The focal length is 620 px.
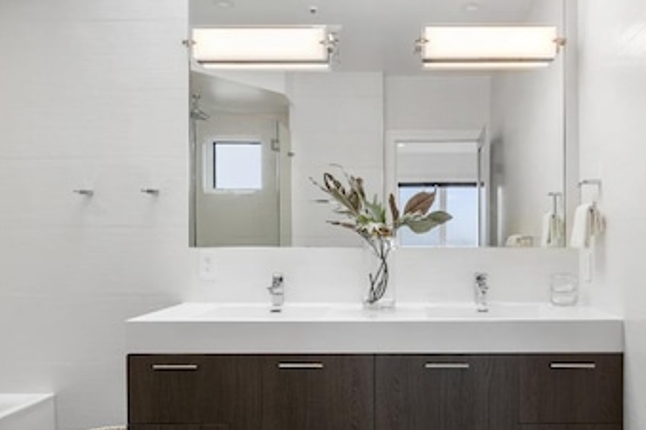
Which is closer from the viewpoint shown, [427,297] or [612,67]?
[612,67]

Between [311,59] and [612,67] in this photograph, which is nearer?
[612,67]

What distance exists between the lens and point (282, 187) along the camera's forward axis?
271cm

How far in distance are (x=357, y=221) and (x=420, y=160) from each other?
38 cm

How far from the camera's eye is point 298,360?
6.66 feet

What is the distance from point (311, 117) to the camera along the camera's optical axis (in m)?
2.70

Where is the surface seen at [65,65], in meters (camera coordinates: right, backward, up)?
(-1.04, -2.86, 0.61)

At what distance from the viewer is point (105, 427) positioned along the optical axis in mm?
2689

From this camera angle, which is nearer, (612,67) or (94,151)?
(612,67)

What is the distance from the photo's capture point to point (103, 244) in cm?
277

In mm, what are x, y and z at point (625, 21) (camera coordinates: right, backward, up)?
(971, -1937, 620)

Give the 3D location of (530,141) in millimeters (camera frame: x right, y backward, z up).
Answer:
(867, -2528, 306)

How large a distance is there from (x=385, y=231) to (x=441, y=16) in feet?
3.08

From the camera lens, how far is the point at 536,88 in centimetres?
255

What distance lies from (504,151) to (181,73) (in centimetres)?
138

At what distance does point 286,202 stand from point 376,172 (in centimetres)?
40

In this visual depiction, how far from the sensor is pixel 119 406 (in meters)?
2.71

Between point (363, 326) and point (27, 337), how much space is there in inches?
61.8

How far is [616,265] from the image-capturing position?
200 cm

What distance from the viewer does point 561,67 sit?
252cm

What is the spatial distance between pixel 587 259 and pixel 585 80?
71cm
